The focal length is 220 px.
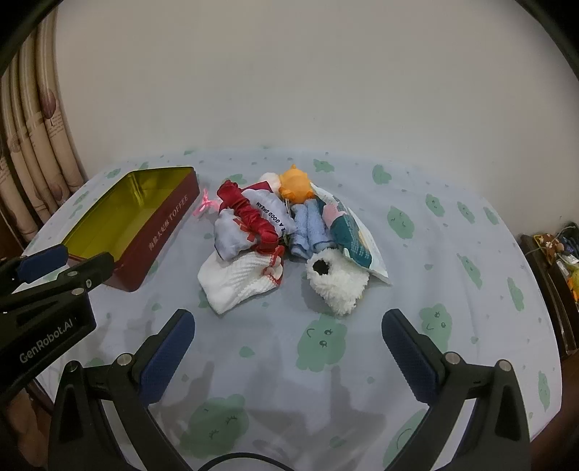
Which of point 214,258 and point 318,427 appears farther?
point 214,258

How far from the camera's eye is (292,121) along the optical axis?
1.471ft

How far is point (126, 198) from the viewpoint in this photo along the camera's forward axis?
0.368 meters

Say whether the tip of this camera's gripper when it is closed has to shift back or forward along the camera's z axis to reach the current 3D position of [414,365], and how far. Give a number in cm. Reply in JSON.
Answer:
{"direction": "back", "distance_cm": 6.2}

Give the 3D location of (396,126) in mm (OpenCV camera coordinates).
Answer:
(242, -268, 408)

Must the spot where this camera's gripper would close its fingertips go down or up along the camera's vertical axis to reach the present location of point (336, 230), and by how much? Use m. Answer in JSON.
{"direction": "up", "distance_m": 0.053}

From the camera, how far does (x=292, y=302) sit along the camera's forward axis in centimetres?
23.0

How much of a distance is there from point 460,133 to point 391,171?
22.7 cm

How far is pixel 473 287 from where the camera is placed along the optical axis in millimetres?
235

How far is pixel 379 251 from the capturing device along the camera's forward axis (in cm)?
28.4

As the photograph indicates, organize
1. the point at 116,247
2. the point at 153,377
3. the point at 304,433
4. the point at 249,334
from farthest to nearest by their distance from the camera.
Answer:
the point at 116,247
the point at 249,334
the point at 304,433
the point at 153,377

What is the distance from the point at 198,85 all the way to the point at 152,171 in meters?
0.239

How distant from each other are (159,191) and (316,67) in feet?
1.347

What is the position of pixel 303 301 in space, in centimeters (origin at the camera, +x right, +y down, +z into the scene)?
(1.6, 5.8, 23.1)

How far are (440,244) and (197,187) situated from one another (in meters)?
0.425

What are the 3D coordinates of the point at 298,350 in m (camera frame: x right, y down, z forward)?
(0.010, 0.096, 0.192)

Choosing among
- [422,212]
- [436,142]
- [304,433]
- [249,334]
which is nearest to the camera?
[304,433]

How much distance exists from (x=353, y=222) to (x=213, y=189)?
0.268 m

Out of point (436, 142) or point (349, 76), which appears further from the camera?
point (436, 142)

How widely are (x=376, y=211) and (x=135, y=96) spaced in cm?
67.1

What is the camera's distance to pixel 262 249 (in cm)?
21.5

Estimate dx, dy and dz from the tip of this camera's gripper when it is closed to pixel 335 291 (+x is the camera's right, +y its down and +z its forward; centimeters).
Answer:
(4.2, 0.4, 6.9)

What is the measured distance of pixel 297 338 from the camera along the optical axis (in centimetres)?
20.1

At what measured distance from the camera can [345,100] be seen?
39.2cm

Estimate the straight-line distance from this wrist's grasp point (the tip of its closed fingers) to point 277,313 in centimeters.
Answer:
9.7

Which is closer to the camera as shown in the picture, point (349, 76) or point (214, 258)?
point (214, 258)

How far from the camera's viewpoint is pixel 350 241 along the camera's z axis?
0.209m
